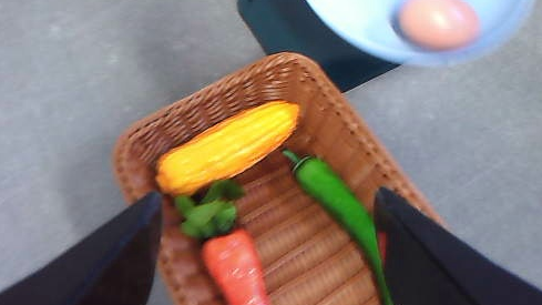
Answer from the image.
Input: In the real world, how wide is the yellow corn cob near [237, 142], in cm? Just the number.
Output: 4.5
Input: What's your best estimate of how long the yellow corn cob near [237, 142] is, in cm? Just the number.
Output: 13.8
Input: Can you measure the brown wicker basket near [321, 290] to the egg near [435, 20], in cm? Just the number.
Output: 25.0
